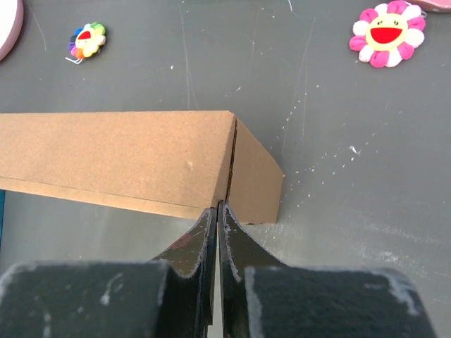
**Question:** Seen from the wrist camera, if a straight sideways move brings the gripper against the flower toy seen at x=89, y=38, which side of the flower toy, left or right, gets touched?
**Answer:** Right.

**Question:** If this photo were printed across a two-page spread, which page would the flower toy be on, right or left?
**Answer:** Left.

